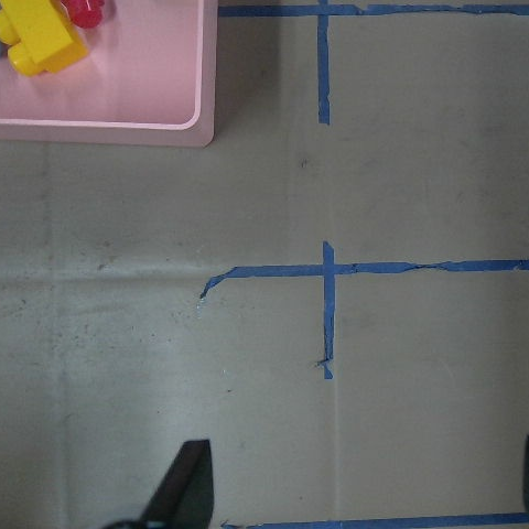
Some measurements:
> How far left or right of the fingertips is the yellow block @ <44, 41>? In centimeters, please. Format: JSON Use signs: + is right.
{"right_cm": -25.0}
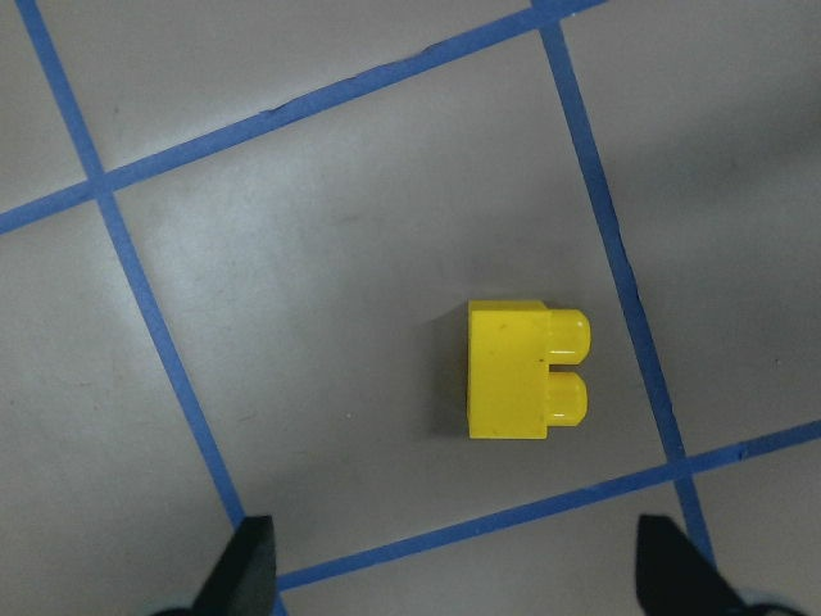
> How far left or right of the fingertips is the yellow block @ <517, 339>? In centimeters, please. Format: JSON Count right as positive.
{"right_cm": 3.5}
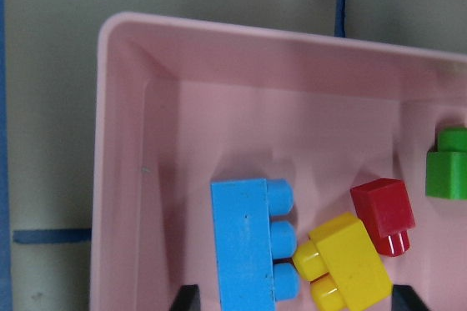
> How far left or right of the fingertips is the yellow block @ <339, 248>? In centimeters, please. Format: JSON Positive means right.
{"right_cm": 4.1}
